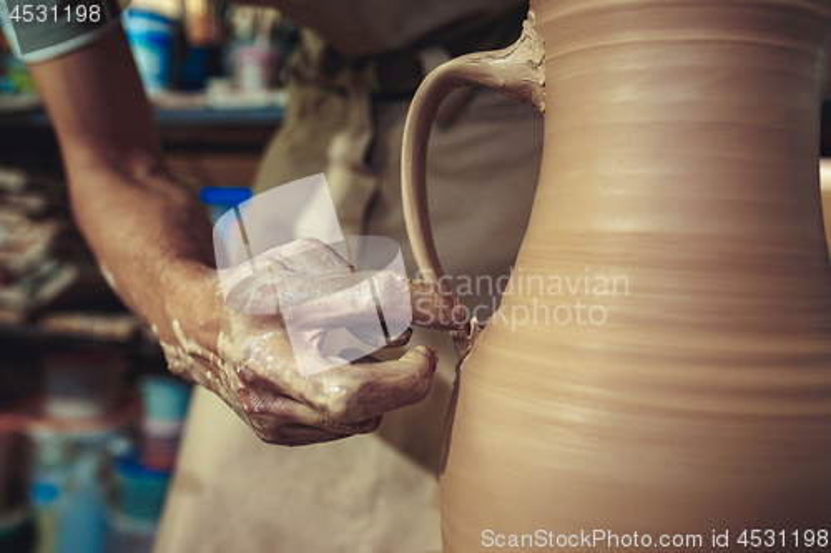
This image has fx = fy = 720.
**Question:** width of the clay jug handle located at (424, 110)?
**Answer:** 3.0 inches, roughly.

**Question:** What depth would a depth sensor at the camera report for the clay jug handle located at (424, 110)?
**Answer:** It's roughly 17.7 inches from the lens.

